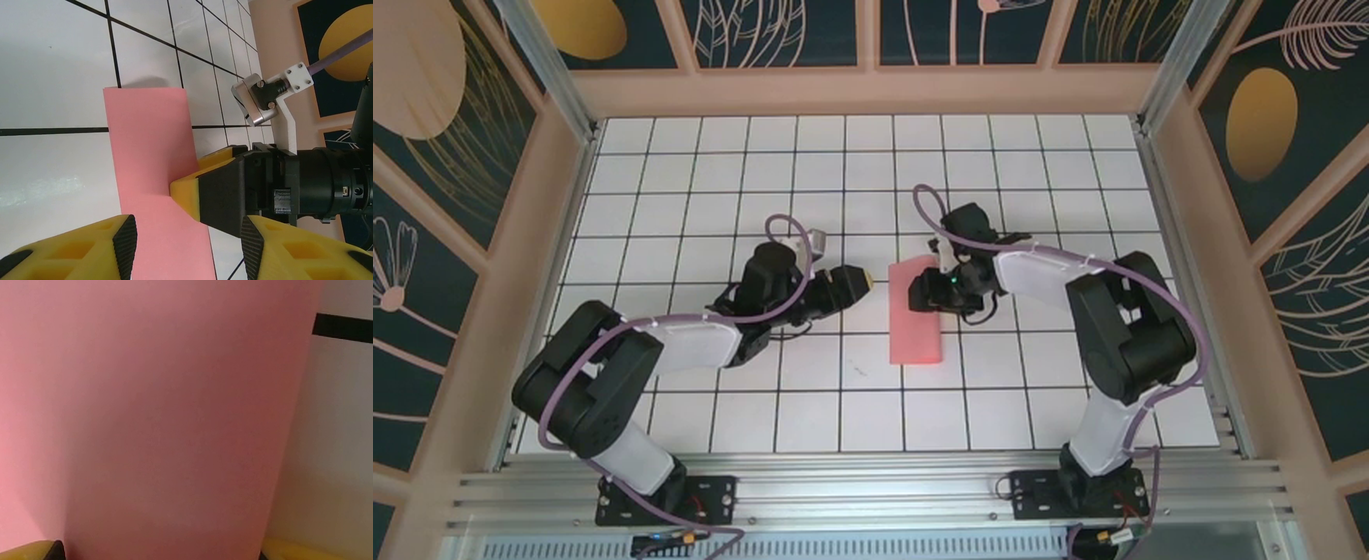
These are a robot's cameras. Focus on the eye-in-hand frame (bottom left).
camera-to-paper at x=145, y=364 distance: 8.3 cm
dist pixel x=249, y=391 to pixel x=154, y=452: 2.4 cm
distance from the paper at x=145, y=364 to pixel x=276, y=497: 4.0 cm
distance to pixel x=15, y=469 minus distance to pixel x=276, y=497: 2.3 cm
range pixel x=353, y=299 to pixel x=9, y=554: 8.2 cm
